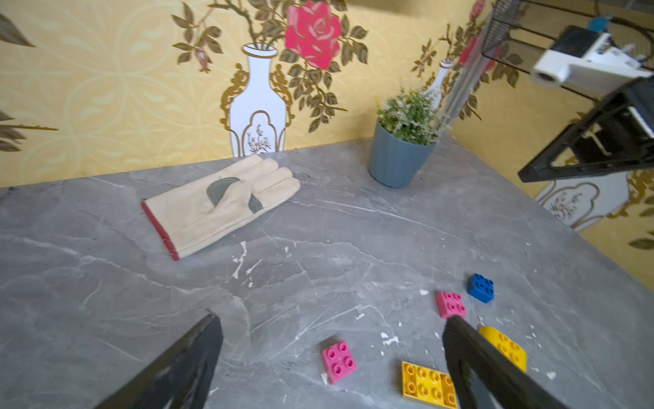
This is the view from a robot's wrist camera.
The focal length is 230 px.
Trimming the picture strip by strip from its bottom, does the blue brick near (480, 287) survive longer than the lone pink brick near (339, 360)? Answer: yes
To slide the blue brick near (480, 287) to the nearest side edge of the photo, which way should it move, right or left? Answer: right
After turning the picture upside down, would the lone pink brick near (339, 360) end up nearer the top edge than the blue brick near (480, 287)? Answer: yes
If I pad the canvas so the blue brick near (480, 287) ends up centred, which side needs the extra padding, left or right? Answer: right
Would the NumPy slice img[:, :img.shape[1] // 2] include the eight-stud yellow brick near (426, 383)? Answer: no
